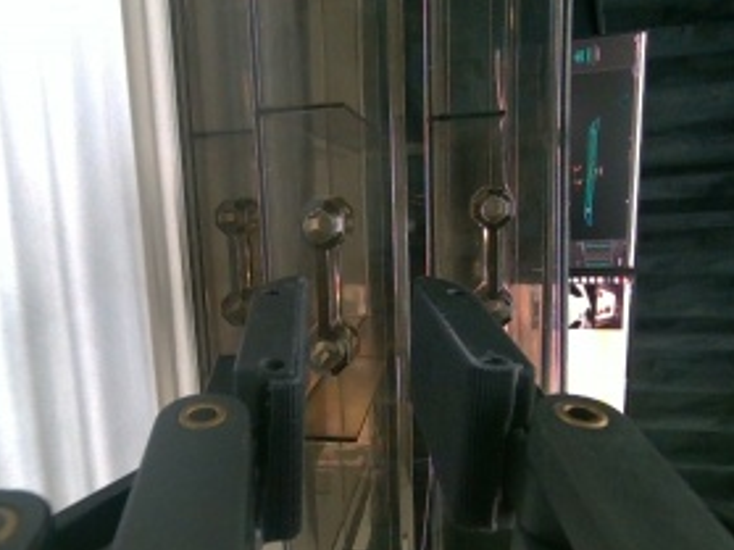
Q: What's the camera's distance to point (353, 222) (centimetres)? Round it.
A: Roughly 14 cm.
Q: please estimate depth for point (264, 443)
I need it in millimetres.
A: It's about 72 mm away.
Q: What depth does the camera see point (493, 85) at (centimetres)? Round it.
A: Looks like 14 cm.
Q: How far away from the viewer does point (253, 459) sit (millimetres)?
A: Roughly 64 mm from the viewpoint.
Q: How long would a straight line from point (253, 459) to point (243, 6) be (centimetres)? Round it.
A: 12 cm
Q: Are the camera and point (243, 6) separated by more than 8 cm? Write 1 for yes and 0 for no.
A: 1
